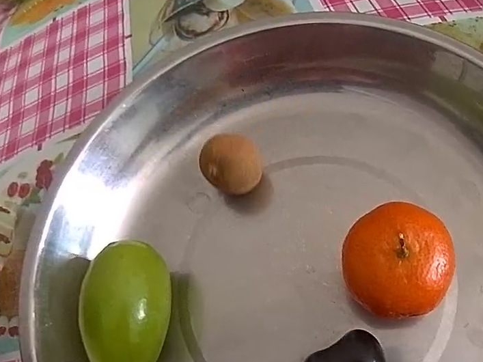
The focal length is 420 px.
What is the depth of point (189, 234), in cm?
18.3
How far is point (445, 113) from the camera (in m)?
0.169
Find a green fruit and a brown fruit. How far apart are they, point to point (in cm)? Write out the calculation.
Green fruit: pixel (126, 283), depth ≈ 14.6 cm
Brown fruit: pixel (229, 160), depth ≈ 16.7 cm
Difference across the image ≈ 6.0 cm
Depth difference = 16.7 - 14.6 = 2.1 cm
Total distance = √(difference across the image² + depth difference²) = √(6.0² + 2.1²) = 6.4 cm
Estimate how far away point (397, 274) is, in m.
0.127
